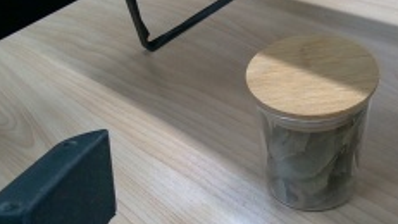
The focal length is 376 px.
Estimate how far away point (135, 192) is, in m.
0.262
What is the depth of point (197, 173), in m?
0.265
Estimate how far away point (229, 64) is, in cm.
35.3
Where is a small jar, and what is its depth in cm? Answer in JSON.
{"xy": [314, 123], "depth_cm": 17.7}
